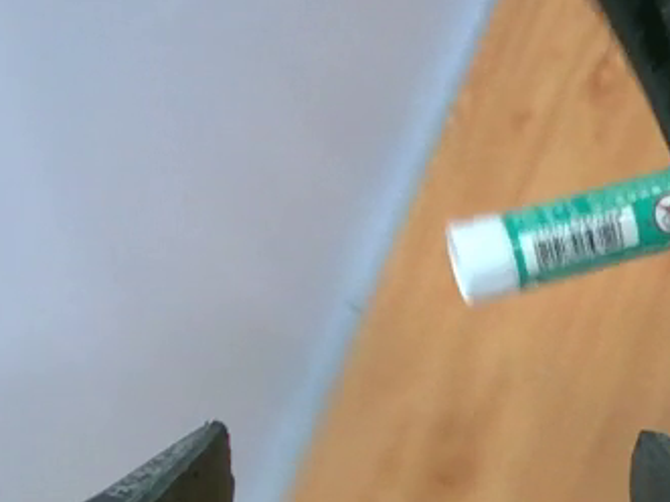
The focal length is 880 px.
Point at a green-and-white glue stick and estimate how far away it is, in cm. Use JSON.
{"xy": [517, 249], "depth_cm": 20.7}
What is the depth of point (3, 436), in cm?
57.6
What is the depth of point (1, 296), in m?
0.561
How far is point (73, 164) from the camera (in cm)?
57.7
